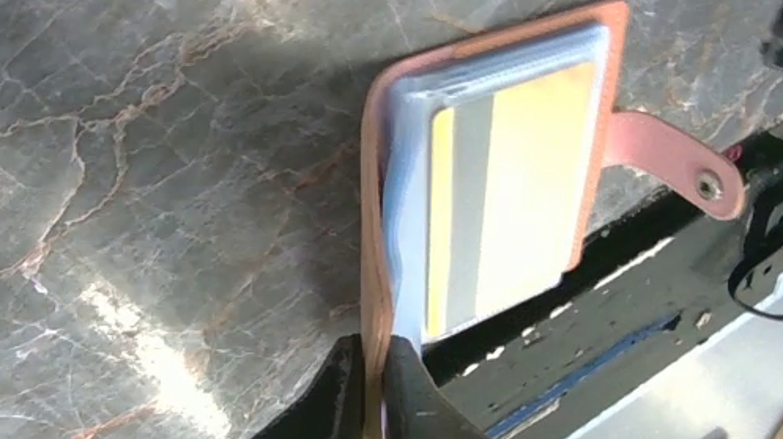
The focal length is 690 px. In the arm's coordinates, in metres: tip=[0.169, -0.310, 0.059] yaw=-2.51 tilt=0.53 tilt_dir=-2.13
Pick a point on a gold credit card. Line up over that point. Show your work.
Gold credit card: pixel (525, 186)
Spot straight below the gripper: (281, 226)
Offset right in the image ≈ 0.077 m
Offset up in the image ≈ -0.007 m (measured in the arm's xy plane; from this camera angle, the point appears above the landing spot)
Image right, in the arm's axes = (cos(yaw), sin(yaw)) = (cos(-2.51), sin(-2.51)) = (-0.807, -0.590)
Image up, in the arm's axes = (-sin(yaw), cos(yaw)) = (0.590, -0.807)
Move = offset right × image right + offset up × image up = 0.077 × (-0.807, -0.590) + (-0.007) × (0.590, -0.807) = (-0.066, -0.040) m
Target = tip + move = (0.169, -0.310) + (-0.066, -0.040) = (0.103, -0.350) m
Length of the move = √((-0.066)² + (-0.040)²) = 0.077 m
Lined up before the move (within 0.02 m)? 0.077 ≥ 0.02, so no
